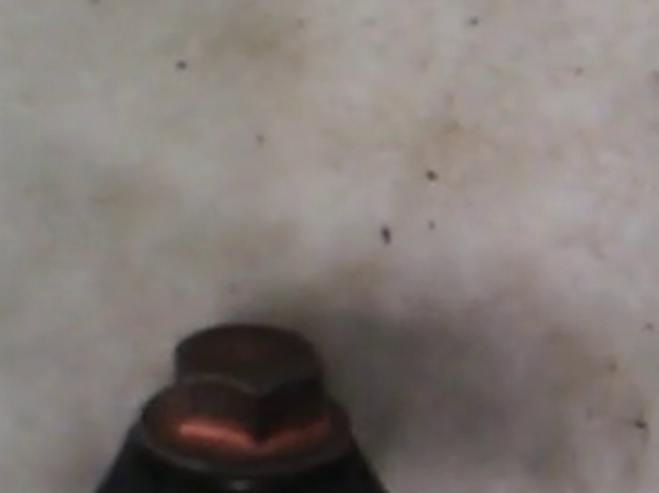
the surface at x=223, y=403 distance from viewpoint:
100 mm
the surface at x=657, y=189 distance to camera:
117 mm
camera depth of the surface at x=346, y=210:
114 mm
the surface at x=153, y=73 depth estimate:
109 mm
